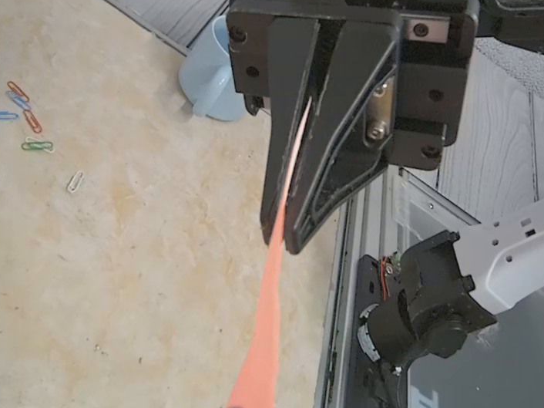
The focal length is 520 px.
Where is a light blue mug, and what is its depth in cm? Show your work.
Pixel: (204, 76)
Opposite edges: (199, 35), (217, 118)
Size in pixels = sqrt((217 - 199)**2 + (118 - 35)**2) = 85 px
Physical size ~ 9.8 cm
Distance = focal length * physical size / size in pixels = 520 * 9.8 / 85 = 60.0 cm
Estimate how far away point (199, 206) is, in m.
0.558
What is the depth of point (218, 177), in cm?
59.8
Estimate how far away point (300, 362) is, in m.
0.508
